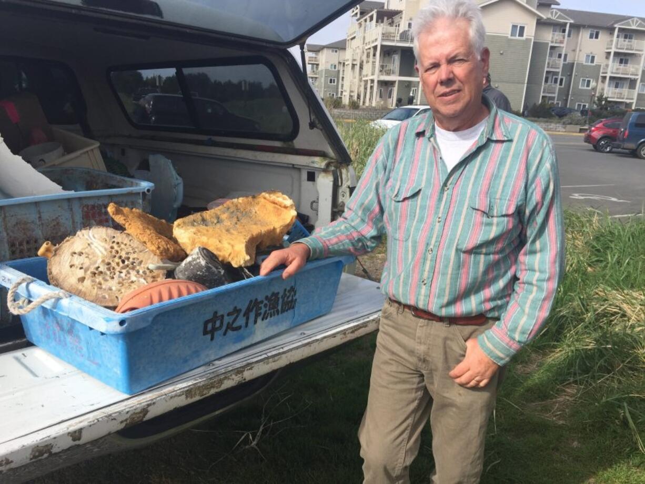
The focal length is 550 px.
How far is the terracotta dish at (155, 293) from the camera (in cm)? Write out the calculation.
Opposite edges: (114, 310), (204, 286)
Actual size ≈ 31.7 cm
Size in the image = √((204 − 114)² + (310 − 286)²) = 93 px
Distance = focal length × actual size ÷ size in the image = 550 × 31.7 ÷ 93 = 187.5 cm
